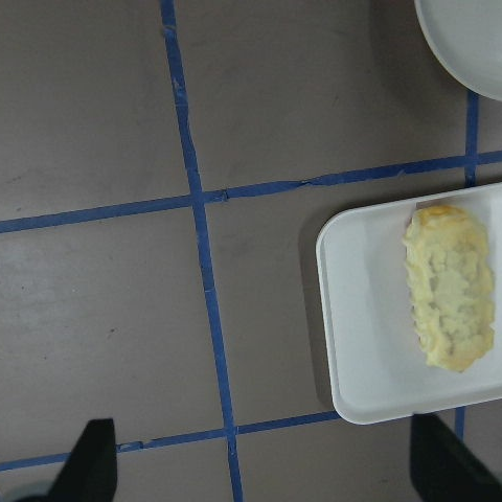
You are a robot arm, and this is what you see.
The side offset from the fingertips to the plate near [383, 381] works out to 144 mm to the right.
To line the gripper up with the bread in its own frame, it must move 12 mm up.
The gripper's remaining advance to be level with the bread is 245 mm.
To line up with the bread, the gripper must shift right.
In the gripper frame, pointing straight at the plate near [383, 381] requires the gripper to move down.
